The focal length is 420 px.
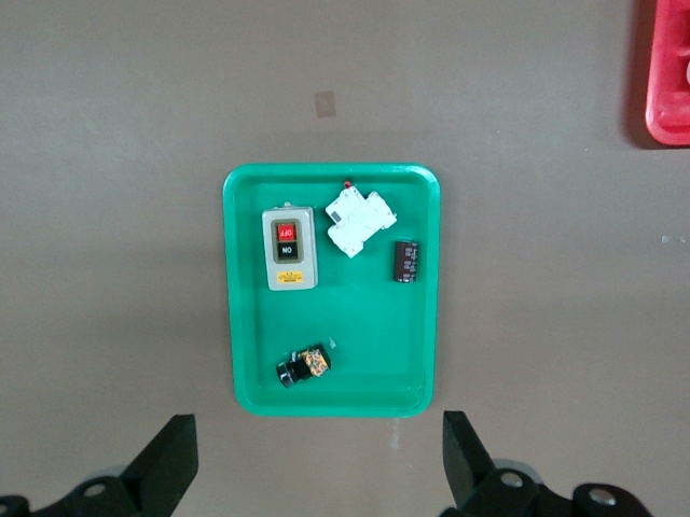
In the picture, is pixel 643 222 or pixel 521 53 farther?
pixel 643 222

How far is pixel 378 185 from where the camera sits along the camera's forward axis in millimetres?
523

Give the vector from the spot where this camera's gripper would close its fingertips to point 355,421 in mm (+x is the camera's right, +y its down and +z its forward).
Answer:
(20, 162, 426)

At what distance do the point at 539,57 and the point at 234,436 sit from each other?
640 millimetres

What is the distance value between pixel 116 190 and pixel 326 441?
0.444 metres

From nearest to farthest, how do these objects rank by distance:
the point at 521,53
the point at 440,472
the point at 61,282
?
the point at 521,53 → the point at 61,282 → the point at 440,472

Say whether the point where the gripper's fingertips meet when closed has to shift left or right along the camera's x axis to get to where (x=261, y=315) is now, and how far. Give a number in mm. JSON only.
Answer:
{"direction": "left", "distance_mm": 107}

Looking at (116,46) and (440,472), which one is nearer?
(116,46)

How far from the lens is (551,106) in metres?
0.500

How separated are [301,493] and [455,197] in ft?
1.579

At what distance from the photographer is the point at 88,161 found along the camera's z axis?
0.528m

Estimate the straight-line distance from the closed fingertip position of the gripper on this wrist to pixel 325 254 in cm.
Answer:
38.7

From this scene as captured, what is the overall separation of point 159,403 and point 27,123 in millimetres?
406

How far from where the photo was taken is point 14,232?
548 mm

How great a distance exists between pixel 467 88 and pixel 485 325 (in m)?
0.302

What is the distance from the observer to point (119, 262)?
0.553 metres

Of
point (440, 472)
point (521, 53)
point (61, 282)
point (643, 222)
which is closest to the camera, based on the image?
point (521, 53)

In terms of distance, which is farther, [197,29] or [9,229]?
[9,229]

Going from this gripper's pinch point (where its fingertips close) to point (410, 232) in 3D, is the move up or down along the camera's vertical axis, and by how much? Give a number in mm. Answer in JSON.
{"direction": "up", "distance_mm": 102}

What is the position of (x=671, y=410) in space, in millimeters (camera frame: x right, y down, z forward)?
(448, 205, 575)

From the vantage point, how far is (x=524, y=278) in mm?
543

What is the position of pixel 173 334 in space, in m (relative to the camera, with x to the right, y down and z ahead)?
(-0.241, 0.098, 0.572)

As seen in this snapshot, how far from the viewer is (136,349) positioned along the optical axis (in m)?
0.578

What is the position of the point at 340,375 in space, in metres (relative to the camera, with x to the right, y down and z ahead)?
(-0.011, 0.155, 0.576)

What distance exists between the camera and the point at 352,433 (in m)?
0.595

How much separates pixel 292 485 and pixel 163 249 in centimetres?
38.9

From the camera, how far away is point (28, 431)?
1.995 feet
